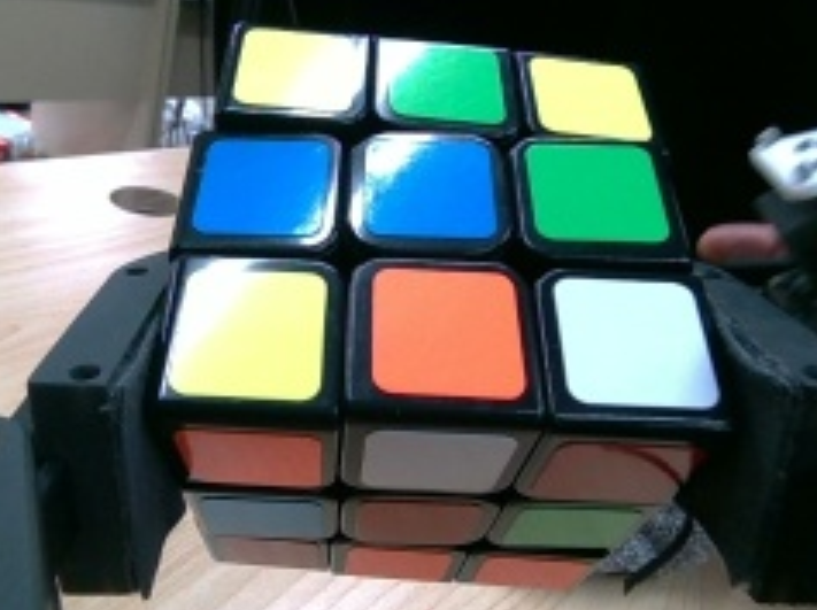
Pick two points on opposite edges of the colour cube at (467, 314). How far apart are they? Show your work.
Physical size ≈ 6.2 cm
Endpoints: (169, 288), (712, 336)
Size in pixels = sqrt((712 - 169)^2 + (336 - 288)^2) = 545 px
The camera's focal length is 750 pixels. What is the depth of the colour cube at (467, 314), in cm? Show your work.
Distance = focal length * physical size / size in pixels = 750 * 6.2 / 545 = 8.5 cm
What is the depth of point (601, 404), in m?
0.078
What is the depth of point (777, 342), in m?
0.078
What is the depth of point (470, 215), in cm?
9.2
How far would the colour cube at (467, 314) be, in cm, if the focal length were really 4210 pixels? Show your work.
Distance = focal length * physical size / size in pixels = 4210 * 6.2 / 545 = 47.9 cm
